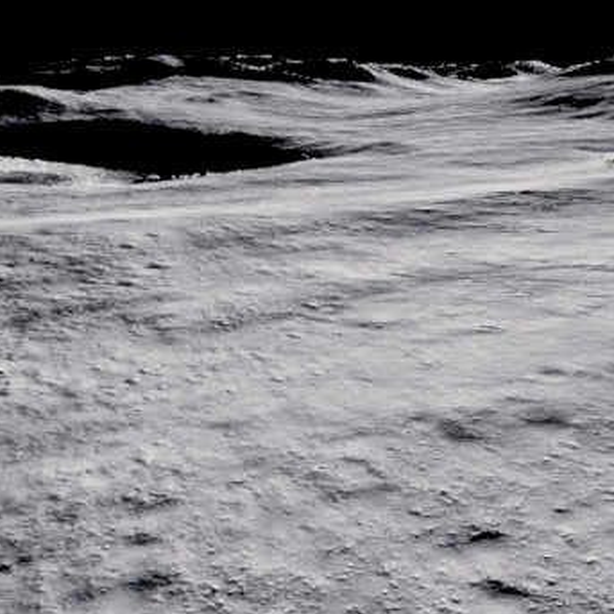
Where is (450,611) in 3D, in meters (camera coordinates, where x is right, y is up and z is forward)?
(1.88, -3.98, 7.34)

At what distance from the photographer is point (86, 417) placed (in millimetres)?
15327

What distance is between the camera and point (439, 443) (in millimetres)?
11446

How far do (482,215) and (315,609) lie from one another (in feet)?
114

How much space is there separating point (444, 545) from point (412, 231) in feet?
94.6

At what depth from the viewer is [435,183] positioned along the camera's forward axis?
6839 cm

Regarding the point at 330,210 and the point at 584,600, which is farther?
the point at 330,210

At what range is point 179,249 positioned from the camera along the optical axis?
34567 mm

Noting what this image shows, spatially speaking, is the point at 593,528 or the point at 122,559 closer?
the point at 593,528

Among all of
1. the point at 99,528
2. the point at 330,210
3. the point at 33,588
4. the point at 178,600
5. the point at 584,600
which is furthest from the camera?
the point at 330,210

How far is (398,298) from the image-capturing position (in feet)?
75.1

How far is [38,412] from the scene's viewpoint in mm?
16080

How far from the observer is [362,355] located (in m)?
17.0

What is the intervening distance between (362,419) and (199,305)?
1328 centimetres

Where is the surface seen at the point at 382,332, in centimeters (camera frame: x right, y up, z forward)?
(253, -85, 1901)

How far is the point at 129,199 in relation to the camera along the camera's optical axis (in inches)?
2849

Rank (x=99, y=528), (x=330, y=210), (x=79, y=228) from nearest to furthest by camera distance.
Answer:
(x=99, y=528) < (x=79, y=228) < (x=330, y=210)

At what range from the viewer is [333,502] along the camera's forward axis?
33.0 ft

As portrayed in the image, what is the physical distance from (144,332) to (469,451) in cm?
1448

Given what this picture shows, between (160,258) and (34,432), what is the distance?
19.0 m

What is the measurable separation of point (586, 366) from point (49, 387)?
15.3 m

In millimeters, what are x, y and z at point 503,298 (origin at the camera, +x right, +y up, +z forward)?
(7367, 315, 21107)
